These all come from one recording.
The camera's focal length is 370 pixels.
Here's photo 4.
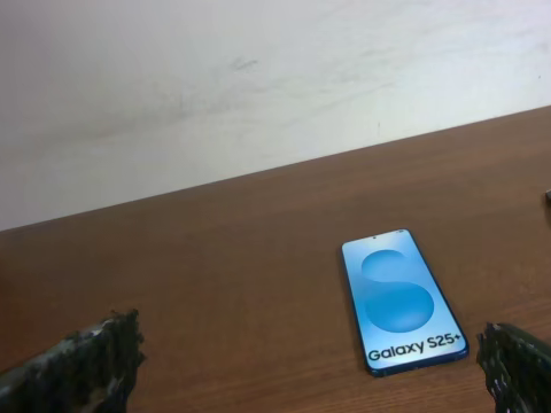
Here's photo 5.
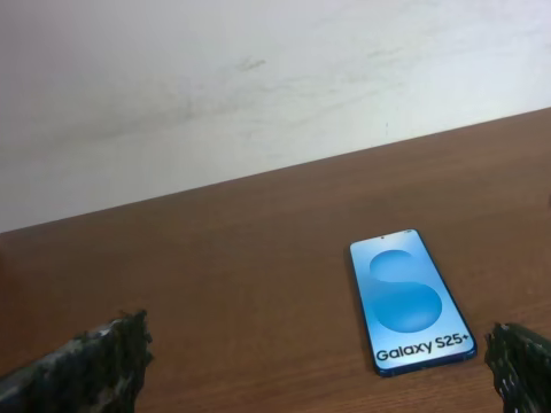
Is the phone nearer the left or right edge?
Right
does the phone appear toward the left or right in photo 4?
Right
